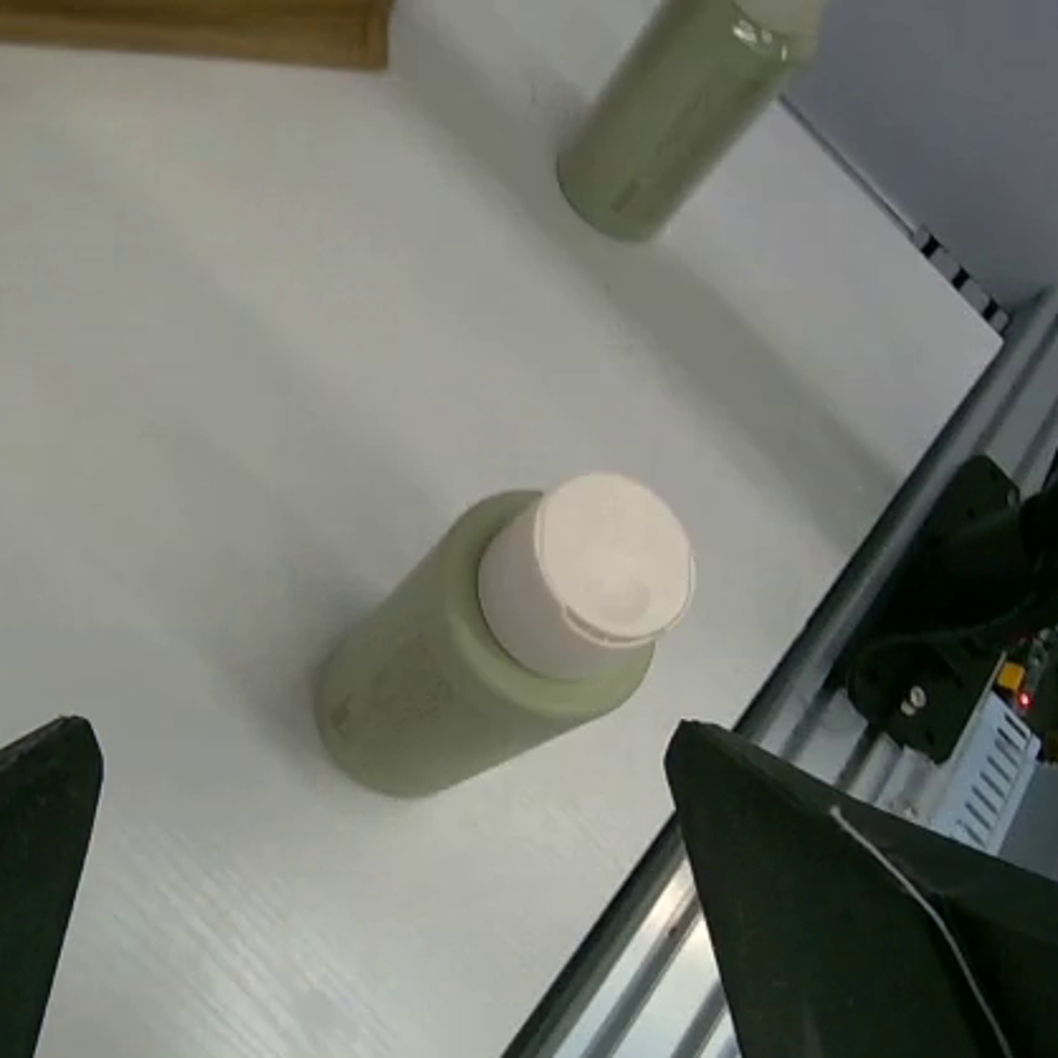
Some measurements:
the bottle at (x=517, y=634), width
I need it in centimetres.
6.4cm

